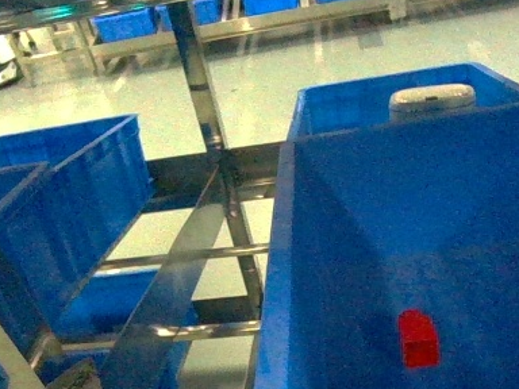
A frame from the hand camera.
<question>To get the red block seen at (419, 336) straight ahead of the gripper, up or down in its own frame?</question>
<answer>down</answer>
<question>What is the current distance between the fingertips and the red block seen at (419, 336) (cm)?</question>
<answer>~42.4 cm</answer>
